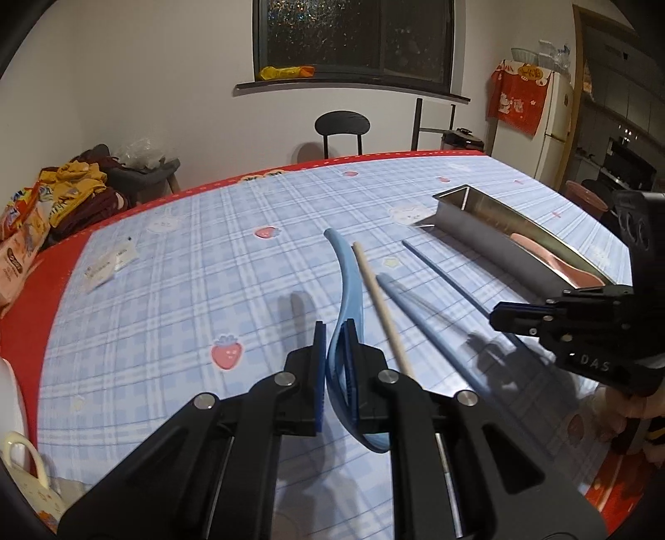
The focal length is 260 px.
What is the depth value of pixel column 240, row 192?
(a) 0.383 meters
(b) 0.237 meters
(a) 0.383 meters
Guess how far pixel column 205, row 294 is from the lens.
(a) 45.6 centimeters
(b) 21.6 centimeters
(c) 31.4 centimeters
(b) 21.6 centimeters
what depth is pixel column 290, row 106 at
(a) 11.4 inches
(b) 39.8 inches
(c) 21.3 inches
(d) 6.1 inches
(b) 39.8 inches
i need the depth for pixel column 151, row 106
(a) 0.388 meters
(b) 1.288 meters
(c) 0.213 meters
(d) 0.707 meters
(d) 0.707 meters
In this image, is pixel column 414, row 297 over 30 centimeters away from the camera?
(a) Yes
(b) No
(b) No
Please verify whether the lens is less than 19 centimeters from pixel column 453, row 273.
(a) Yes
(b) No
(b) No
